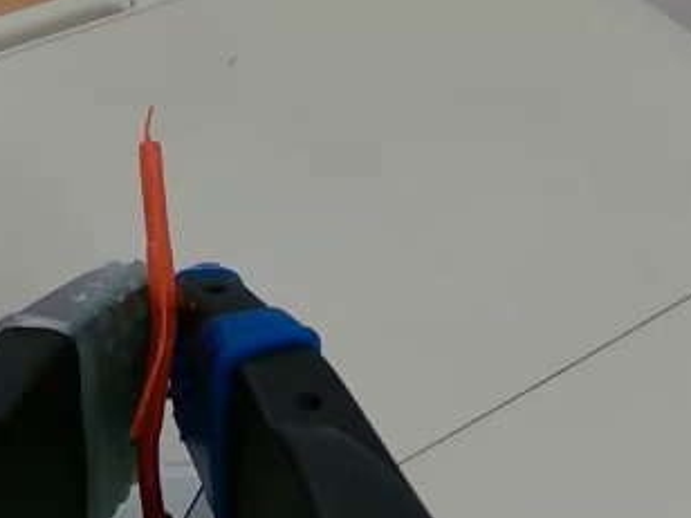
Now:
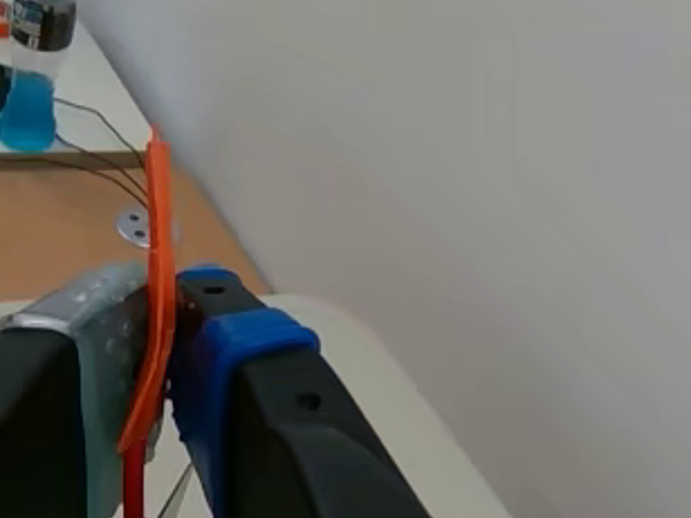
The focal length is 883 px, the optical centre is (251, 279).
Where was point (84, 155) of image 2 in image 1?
out of view
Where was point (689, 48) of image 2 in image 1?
out of view
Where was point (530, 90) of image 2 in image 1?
out of view
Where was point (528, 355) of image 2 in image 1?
out of view
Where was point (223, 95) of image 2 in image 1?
out of view
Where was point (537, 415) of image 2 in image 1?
out of view
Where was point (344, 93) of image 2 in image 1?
out of view
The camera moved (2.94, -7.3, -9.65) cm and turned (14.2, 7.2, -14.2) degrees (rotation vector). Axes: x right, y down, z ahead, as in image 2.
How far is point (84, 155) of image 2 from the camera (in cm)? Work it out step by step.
In image 1: out of view, so can't triangulate
Depth by eye ≈ 106.0 cm
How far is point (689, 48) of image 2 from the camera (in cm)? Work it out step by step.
In image 1: out of view, so can't triangulate
Depth by eye ≈ 54.8 cm
